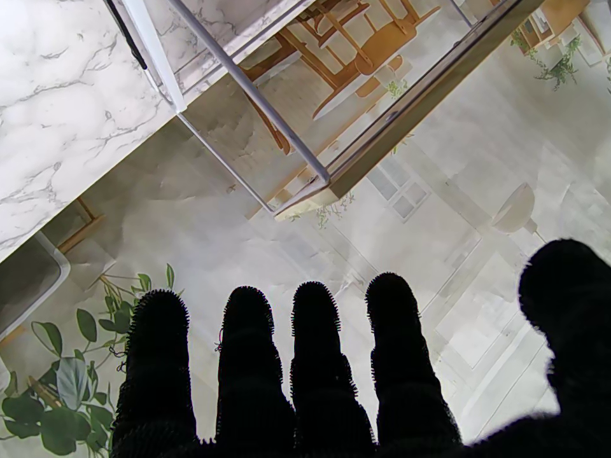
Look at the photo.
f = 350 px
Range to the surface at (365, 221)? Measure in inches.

around 26.7 inches

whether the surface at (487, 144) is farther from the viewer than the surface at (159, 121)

yes

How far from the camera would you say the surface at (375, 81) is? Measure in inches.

around 28.6 inches

